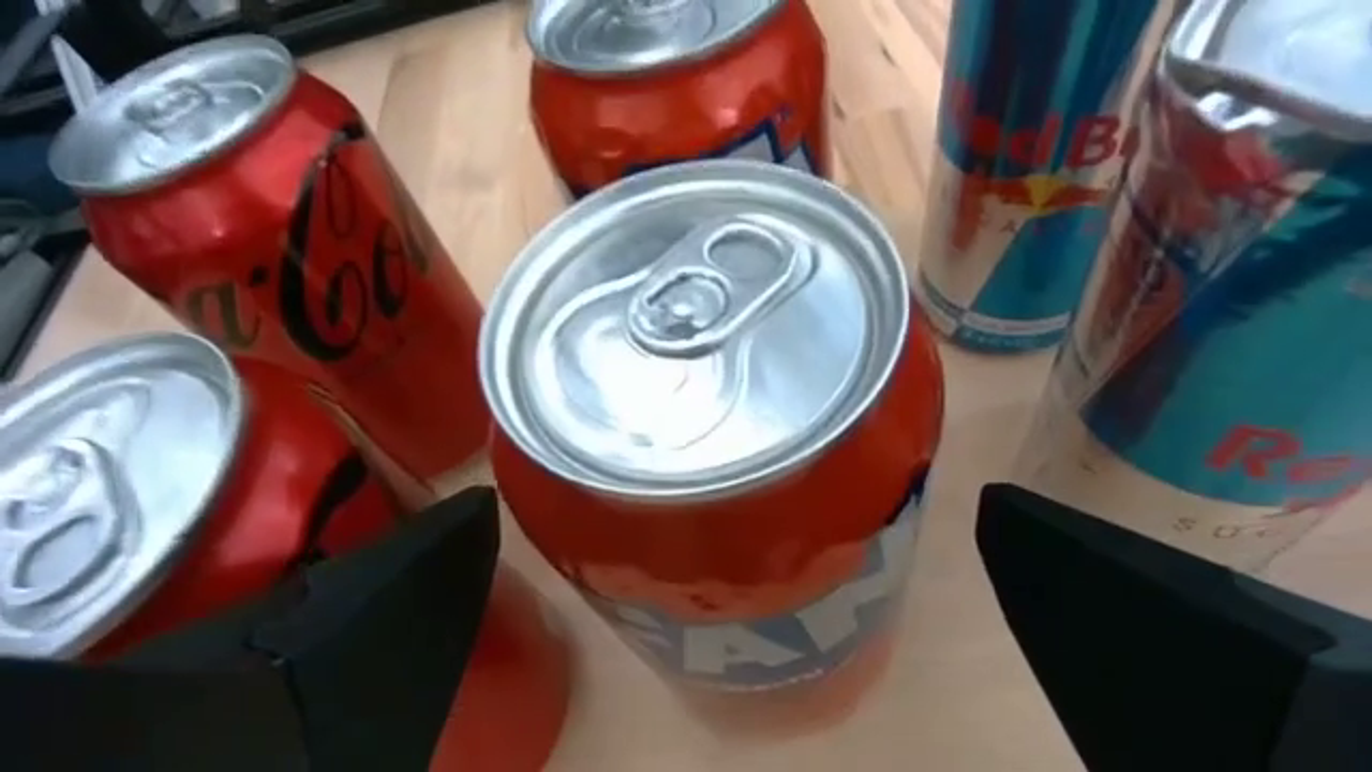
The real width of the orange can is roughly 2.4 in.
From the lens, the orange can is about 3.2 in away.
